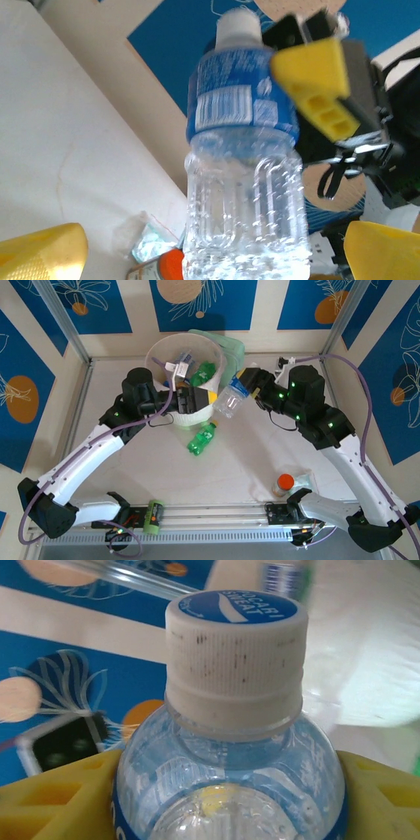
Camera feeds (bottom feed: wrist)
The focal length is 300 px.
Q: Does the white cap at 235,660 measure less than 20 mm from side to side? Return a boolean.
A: false
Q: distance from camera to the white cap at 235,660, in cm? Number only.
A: 6.4
